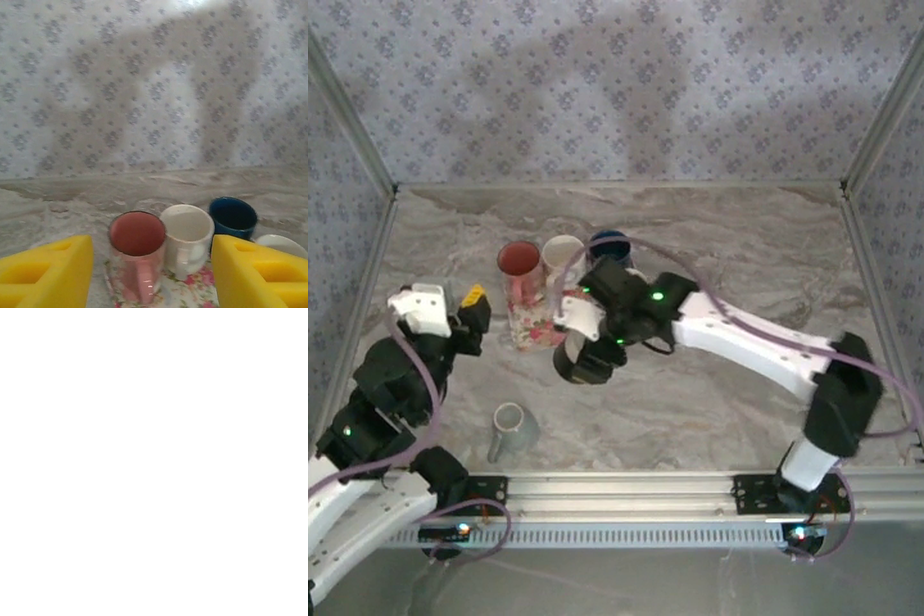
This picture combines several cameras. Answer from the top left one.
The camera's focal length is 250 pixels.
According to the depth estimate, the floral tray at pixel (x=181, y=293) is 41 centimeters from the camera.
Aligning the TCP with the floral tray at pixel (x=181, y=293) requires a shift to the right.
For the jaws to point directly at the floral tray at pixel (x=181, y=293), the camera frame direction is down.
